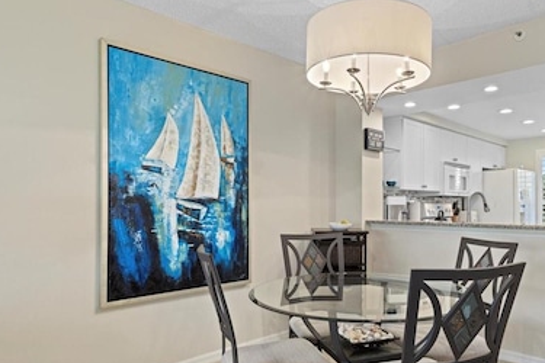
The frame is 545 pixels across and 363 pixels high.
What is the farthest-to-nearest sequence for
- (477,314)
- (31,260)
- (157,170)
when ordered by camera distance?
(157,170), (31,260), (477,314)

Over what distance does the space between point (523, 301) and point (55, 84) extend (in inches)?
137

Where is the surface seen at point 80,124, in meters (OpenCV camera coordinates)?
(-1.14, -0.33, 2.80)

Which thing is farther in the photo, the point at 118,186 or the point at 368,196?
the point at 368,196

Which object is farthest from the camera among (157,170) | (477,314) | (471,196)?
(471,196)

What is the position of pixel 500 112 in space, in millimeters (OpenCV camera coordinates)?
(2918, -874, 5329)

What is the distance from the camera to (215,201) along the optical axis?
3334 mm

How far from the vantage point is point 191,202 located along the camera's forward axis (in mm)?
3200

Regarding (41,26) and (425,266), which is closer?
(41,26)

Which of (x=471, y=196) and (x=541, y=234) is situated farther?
(x=471, y=196)

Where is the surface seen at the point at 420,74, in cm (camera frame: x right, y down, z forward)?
(76, -54, 220)

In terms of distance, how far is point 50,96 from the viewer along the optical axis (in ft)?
8.85

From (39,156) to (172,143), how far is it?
804 mm

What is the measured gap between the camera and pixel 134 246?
2912 mm

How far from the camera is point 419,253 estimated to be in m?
3.72

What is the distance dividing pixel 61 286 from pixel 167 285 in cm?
66

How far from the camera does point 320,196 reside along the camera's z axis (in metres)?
4.12

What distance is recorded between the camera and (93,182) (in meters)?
2.81

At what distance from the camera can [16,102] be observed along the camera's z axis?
2.58 meters

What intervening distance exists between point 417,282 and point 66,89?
2.34m

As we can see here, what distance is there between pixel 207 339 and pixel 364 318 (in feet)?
5.98

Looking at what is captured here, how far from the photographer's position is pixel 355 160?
13.5ft

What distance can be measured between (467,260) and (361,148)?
1.45m
